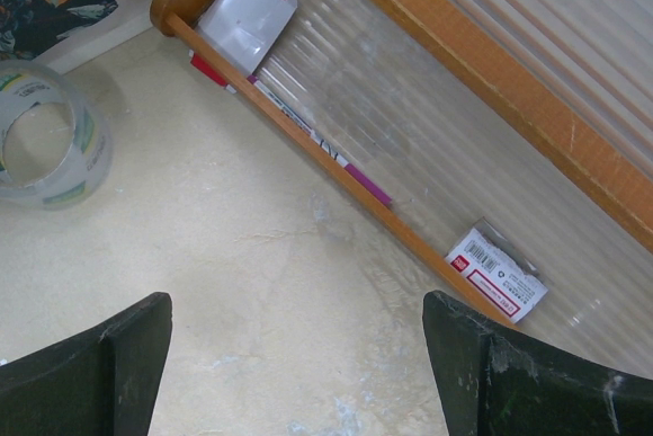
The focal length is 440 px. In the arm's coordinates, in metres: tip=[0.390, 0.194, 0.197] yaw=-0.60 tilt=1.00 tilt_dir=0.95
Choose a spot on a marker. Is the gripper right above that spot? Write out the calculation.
Marker: at (361, 178)
Spot straight below the gripper: (293, 298)
Error right in the image ≈ 0.051 m
Error up in the image ≈ 0.088 m
Image right, in the arm's axes = (cos(yaw), sin(yaw)) = (cos(-0.60), sin(-0.60)) = (0.825, -0.565)
Image up, in the arm's axes = (-sin(yaw), cos(yaw)) = (0.565, 0.825)
Move = error right × image right + error up × image up = 0.051 × (0.825, -0.565) + 0.088 × (0.565, 0.825) = (0.092, 0.044) m
New position = tip + move = (0.390, 0.194) + (0.092, 0.044) = (0.482, 0.238) m
Length of the move = √(0.092² + 0.044²) = 0.102 m
Lined up (within 0.02 m)? 0.102 ≥ 0.02, so no
